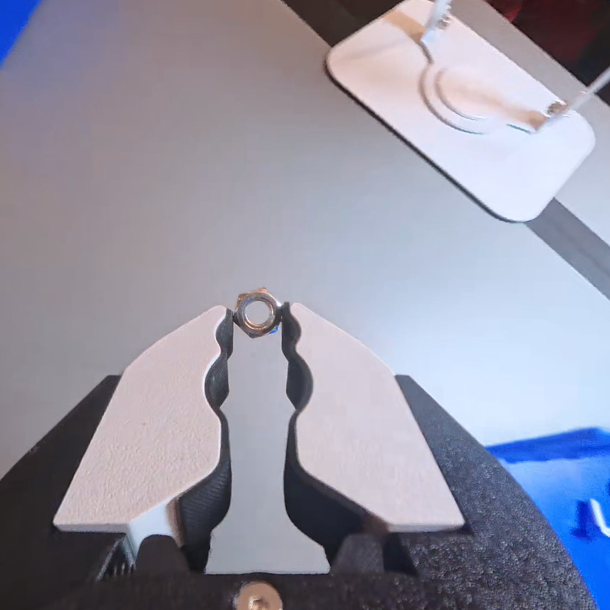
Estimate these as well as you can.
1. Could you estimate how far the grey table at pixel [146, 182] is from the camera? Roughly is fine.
approximately 276 millimeters
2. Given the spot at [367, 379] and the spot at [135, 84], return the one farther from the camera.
the spot at [135, 84]
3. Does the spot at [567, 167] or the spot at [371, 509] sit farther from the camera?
the spot at [567, 167]
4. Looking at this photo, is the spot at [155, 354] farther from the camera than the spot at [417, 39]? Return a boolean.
false
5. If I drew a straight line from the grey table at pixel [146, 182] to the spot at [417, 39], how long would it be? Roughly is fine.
approximately 299 millimeters
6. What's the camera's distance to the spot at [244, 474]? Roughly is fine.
approximately 217 millimeters
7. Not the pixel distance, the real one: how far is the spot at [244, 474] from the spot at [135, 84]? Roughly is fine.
approximately 303 millimeters
